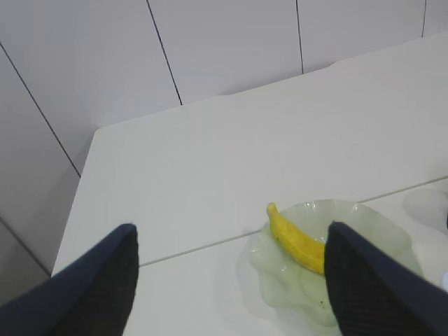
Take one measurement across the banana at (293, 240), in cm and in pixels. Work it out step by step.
Real size ≈ 3.7 cm
Opposite edges: (286, 250), (301, 231)
Size in the image = √((301 − 286)² + (250 − 231)²) = 24 px
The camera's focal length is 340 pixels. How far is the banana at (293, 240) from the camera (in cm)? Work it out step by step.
Distance = focal length × real size / size in the image = 340 × 3.7 / 24 = 52.4 cm
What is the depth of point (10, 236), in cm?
127.6
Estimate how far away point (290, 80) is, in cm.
107.6
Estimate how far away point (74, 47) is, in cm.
95.9
